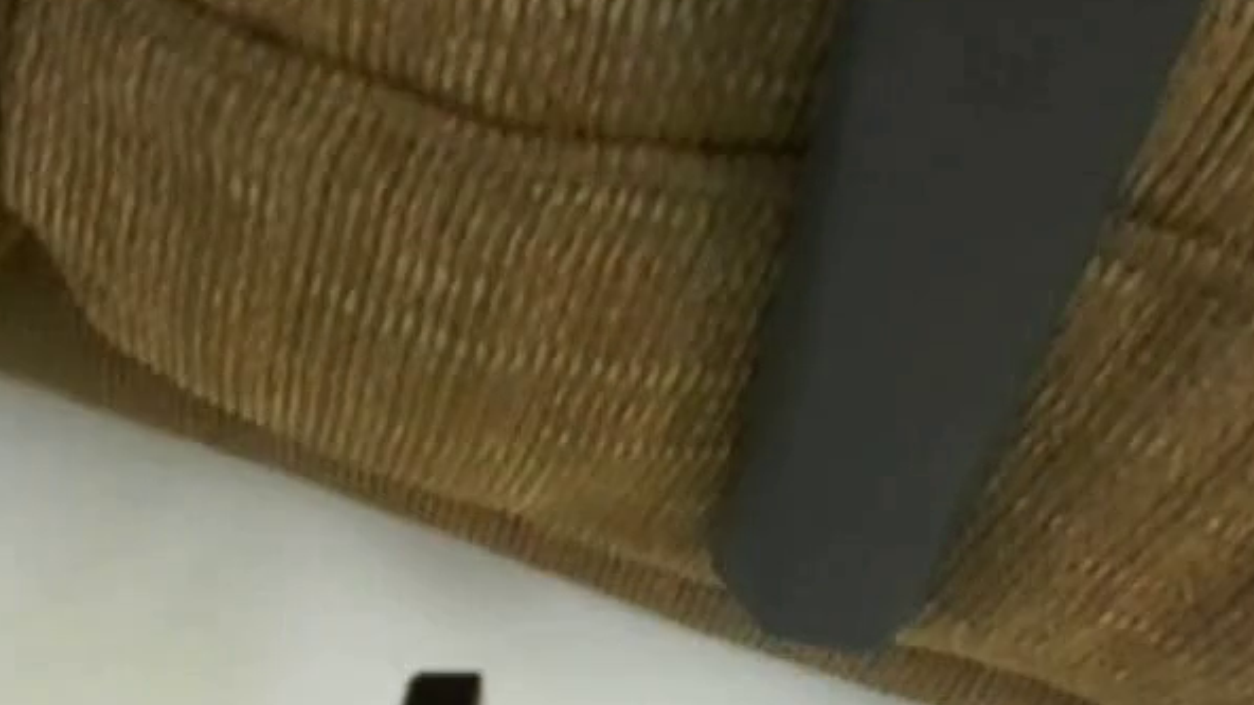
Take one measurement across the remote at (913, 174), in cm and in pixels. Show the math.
Physical span: about 4.8 cm
Edges: (809, 128), (1096, 254)
Span in pixels = sqrt((1096 - 809)^2 + (254 - 128)^2) = 313 px
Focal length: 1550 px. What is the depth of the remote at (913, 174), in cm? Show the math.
Distance from the camera = focal length * physical span / span in pixels = 1550 * 4.8 / 313 = 23.8 cm
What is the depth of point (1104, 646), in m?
0.313
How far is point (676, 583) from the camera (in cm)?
35.7
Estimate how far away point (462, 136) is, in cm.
24.6
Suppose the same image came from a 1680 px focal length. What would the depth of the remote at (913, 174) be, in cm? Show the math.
Distance from the camera = focal length * physical span / span in pixels = 1680 * 4.8 / 313 = 25.8 cm
